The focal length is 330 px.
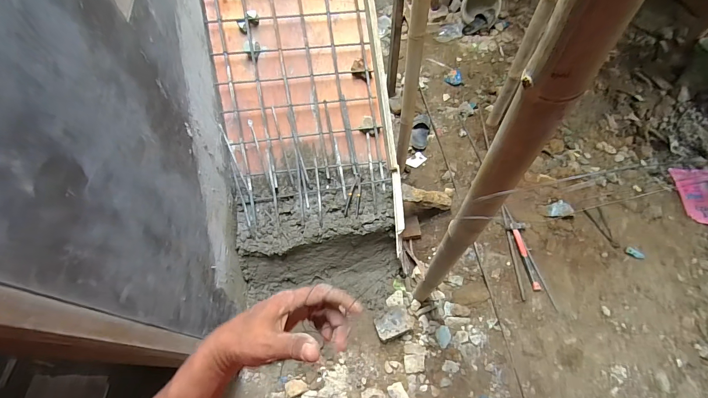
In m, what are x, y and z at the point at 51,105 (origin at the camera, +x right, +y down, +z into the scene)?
(-0.497, -0.154, 0.537)

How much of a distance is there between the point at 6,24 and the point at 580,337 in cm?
186.7

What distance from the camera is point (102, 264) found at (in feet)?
1.957

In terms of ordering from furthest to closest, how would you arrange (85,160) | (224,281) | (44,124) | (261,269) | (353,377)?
(261,269) → (353,377) → (224,281) → (85,160) → (44,124)

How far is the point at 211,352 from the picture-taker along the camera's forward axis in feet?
1.109

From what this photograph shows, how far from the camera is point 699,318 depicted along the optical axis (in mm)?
1445

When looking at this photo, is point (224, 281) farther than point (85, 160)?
Yes

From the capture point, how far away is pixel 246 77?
1.519m

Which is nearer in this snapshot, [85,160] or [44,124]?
[44,124]

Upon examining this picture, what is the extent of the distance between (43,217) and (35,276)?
9.0 centimetres

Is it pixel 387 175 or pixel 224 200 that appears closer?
pixel 224 200

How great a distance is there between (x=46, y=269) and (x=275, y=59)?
1295mm

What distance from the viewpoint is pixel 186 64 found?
1.171 m

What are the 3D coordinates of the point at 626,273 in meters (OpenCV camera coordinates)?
(1.246, 0.342, 1.496)

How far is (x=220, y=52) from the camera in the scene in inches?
59.84

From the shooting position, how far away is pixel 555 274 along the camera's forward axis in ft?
4.825

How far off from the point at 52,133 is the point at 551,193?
6.266 ft

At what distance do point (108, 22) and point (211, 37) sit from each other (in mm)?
864

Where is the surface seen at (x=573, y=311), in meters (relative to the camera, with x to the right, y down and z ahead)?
(0.938, 0.482, 1.395)

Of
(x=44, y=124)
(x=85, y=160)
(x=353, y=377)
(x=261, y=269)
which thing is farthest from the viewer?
(x=261, y=269)

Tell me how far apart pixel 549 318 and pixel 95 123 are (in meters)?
1.660

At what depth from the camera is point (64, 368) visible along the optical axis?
131.8cm

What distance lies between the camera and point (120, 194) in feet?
2.222
